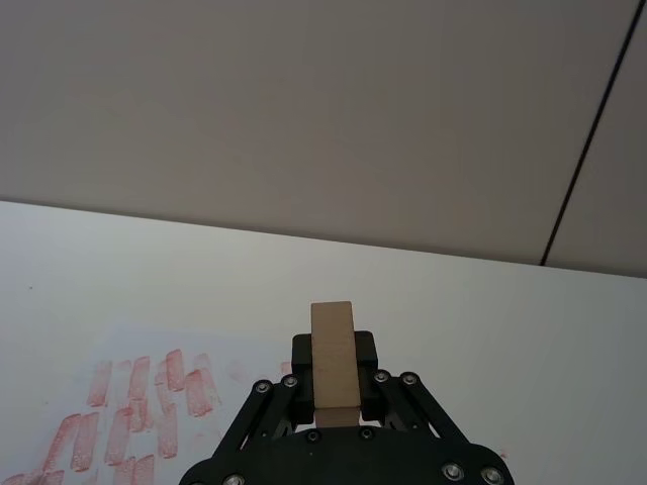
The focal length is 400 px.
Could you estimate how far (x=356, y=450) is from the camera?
0.110 meters

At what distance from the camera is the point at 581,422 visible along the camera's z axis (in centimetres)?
27.5

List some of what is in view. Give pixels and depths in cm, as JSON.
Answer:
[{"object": "block", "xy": [334, 365], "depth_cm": 15.9}]

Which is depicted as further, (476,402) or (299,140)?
(299,140)

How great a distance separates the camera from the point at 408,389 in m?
0.144

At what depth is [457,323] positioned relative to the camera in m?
0.342

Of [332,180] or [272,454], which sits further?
[332,180]

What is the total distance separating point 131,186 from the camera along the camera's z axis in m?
0.455

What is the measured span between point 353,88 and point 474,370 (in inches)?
9.84

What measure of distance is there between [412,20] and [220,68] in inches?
6.63

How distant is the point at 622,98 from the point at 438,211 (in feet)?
0.540

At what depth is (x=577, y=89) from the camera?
11.81 inches

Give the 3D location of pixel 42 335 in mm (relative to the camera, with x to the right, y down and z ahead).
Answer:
(-241, 80, 339)

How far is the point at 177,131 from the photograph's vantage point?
15.79 inches

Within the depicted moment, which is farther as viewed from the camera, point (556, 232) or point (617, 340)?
point (556, 232)

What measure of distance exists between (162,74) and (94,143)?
128mm

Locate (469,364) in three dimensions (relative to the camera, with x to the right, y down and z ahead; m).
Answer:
(0.115, 0.096, 0.312)

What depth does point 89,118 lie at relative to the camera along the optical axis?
415 mm
